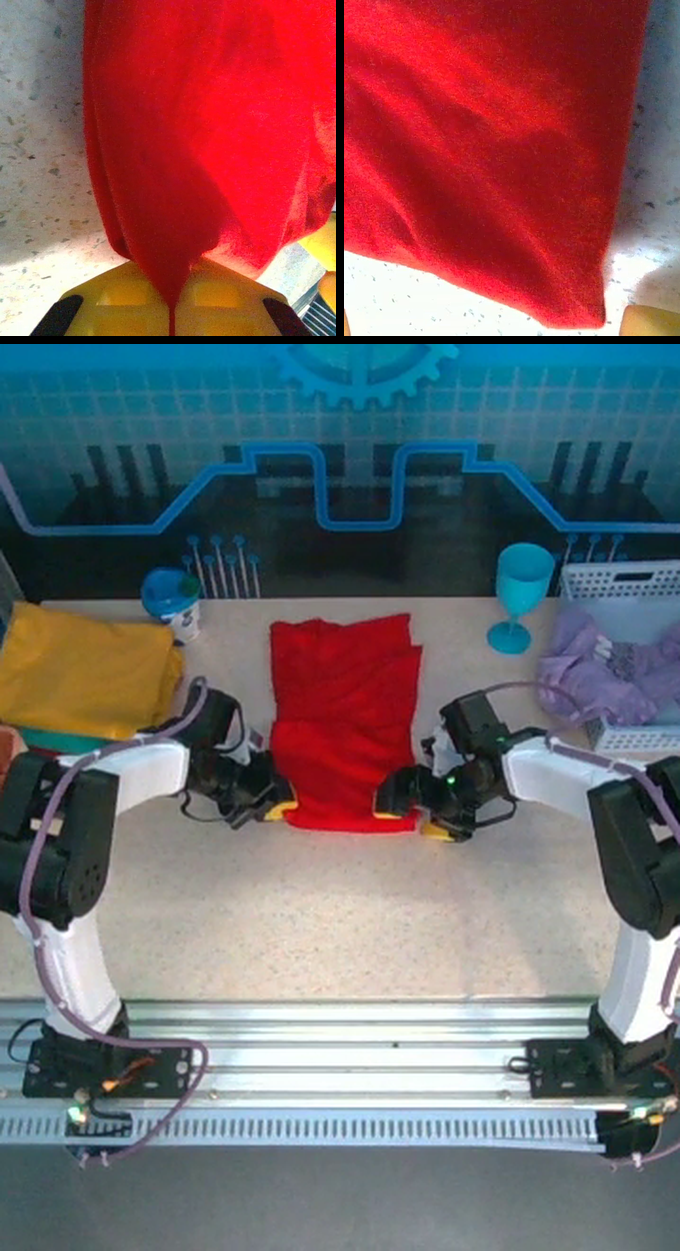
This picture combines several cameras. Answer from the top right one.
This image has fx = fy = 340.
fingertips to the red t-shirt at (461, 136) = 2.2 in
